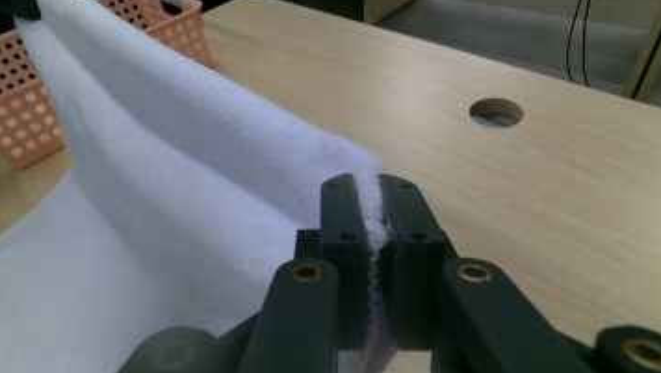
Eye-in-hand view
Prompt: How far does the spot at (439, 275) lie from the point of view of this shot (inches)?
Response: 2.9 in

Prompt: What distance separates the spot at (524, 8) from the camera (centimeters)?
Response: 132.2 cm

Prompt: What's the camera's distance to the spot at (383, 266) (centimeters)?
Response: 8.8 cm

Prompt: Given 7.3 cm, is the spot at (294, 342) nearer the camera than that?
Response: yes

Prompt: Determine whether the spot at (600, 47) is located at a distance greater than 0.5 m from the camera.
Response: yes

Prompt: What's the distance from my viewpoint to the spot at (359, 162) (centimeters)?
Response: 12.0 cm

